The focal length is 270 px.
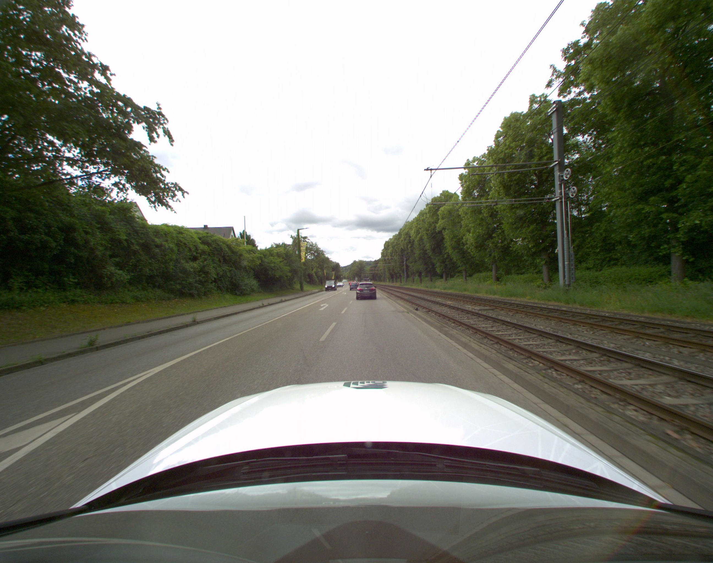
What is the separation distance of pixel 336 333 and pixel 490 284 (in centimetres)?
2240

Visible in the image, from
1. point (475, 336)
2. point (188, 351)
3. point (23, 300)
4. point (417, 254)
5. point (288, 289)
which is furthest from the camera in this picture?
point (417, 254)

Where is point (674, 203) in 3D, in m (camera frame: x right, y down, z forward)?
(12.47, -3.00, 10.63)

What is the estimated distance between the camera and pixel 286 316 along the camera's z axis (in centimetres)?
1284

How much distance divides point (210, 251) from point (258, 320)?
1358cm

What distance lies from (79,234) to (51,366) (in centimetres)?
991

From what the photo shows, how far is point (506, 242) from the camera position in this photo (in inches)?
1157

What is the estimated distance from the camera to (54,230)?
1146cm

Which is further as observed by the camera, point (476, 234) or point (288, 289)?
point (288, 289)

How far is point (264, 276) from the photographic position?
32.2 meters

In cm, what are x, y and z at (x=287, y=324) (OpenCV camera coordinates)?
(-280, 164, 1002)

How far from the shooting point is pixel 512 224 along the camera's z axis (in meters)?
21.2

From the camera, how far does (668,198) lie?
11206 mm

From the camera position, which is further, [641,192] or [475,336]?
[641,192]

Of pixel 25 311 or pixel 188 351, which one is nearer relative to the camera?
pixel 188 351

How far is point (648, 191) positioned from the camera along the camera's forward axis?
11.8 meters

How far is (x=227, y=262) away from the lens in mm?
24788

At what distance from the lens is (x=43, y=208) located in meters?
11.6

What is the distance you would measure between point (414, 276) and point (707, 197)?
207 feet

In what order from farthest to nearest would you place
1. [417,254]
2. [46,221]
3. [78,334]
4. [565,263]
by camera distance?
1. [417,254]
2. [565,263]
3. [46,221]
4. [78,334]

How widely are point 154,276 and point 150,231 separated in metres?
2.74

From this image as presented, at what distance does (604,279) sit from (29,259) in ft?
91.1

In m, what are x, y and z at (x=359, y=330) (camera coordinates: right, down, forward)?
(-0.07, 1.54, 8.21)
